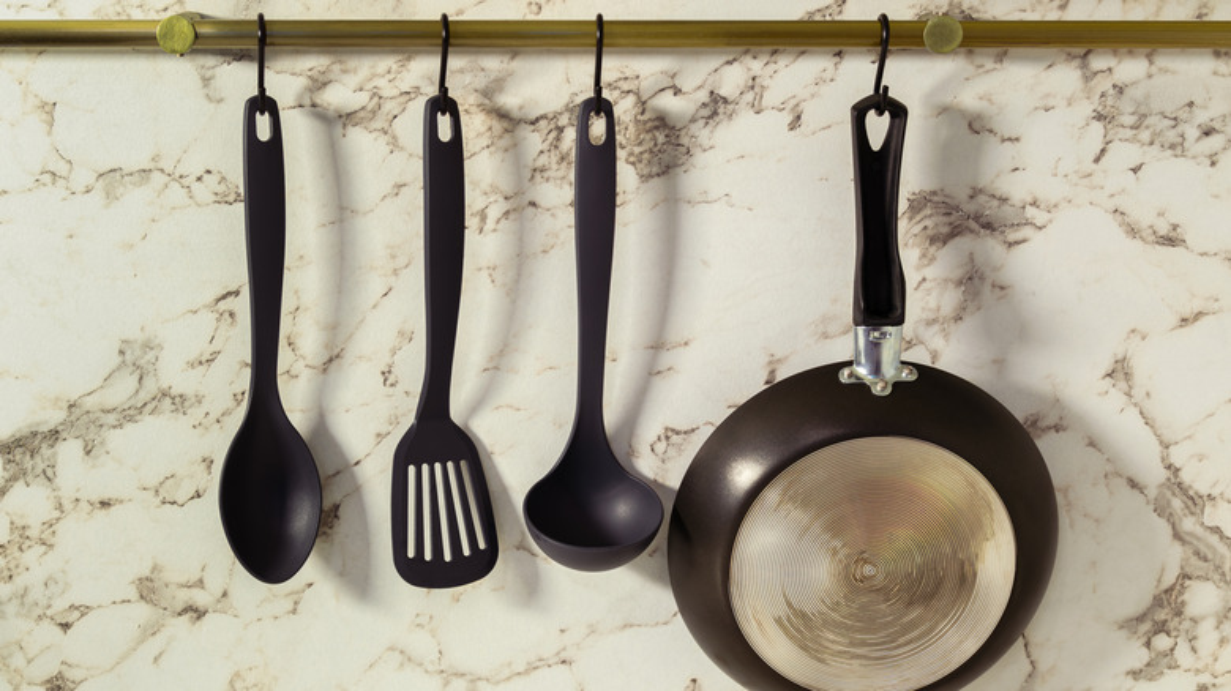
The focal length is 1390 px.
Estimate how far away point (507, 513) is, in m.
0.94
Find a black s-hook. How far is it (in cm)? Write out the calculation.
Position in the image: (883, 65)
Edges: (879, 114), (884, 14)
Apparent span = sqrt((884 - 879)^2 + (114 - 14)^2) = 100 px
Real span ≈ 6.2 cm
Depth = focal length * real span / apparent span = 1390 * 6.2 / 100 = 86.2 cm
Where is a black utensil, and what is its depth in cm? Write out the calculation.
Position in the image: (434, 440)
Edges: (439, 95), (439, 587)
Apparent span = 587 - 95 = 492 px
Real span ≈ 32.1 cm
Depth = focal length * real span / apparent span = 1390 * 32.1 / 492 = 90.7 cm
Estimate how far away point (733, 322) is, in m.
0.94
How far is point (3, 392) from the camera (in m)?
0.91
